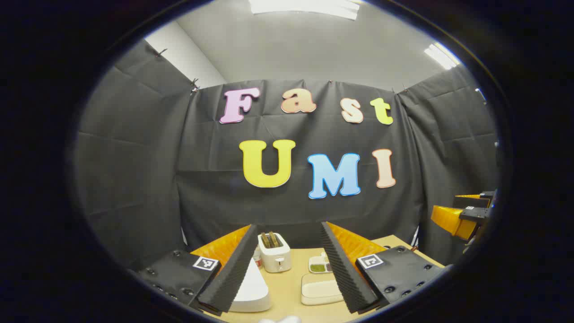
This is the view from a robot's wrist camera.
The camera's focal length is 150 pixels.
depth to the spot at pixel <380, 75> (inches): 66.7
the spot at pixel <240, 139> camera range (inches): 36.2
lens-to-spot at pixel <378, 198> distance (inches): 30.8
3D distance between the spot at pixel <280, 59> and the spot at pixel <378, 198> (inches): 104.0
